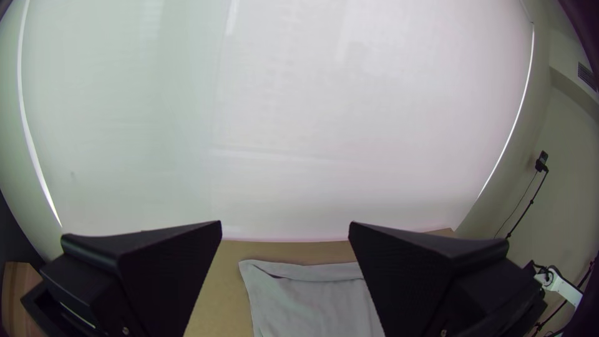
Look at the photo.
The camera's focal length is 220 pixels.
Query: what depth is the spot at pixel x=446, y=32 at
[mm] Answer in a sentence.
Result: The camera is separated from the spot at pixel x=446, y=32 by 332 mm.
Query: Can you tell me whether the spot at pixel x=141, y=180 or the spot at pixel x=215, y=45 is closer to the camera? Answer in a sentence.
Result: In the comparison between the spot at pixel x=141, y=180 and the spot at pixel x=215, y=45, the closer to the camera is the spot at pixel x=215, y=45.
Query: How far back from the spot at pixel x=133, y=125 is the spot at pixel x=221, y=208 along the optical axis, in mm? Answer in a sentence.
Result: The distance from the camera to the spot at pixel x=221, y=208 minus the distance to the spot at pixel x=133, y=125 comes out to 153 mm.
